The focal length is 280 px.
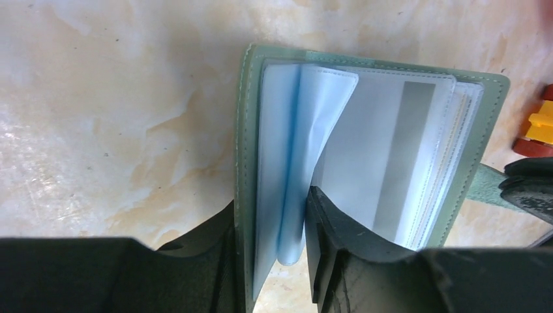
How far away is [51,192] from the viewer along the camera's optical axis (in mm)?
113

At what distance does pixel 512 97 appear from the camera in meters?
0.221

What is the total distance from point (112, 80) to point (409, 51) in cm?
15.2

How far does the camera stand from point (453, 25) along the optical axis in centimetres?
16.7

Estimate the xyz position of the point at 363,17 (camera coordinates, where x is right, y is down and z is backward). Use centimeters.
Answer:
(4.2, -7.0, -14.1)

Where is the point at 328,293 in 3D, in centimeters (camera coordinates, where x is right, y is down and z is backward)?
(1.3, 3.8, -7.7)

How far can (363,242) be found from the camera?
74 millimetres

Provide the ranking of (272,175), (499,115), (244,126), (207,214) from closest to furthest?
(244,126) < (272,175) < (207,214) < (499,115)

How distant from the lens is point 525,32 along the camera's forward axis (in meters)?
0.198

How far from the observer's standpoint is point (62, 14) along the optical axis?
94 millimetres

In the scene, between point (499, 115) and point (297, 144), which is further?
point (499, 115)

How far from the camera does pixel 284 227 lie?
130 millimetres

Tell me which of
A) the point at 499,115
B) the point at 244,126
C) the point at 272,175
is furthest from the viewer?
the point at 499,115

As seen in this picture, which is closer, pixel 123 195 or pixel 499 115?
pixel 123 195

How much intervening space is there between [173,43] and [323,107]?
2.56 inches

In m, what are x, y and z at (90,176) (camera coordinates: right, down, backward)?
(-0.080, 0.008, -0.117)

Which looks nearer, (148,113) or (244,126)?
(244,126)

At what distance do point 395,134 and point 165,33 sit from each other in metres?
0.108

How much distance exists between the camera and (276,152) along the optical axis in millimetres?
108

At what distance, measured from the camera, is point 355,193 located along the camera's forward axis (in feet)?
0.480

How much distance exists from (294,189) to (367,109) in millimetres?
49

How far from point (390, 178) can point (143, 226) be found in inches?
4.88

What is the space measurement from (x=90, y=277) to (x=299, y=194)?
3.84 inches
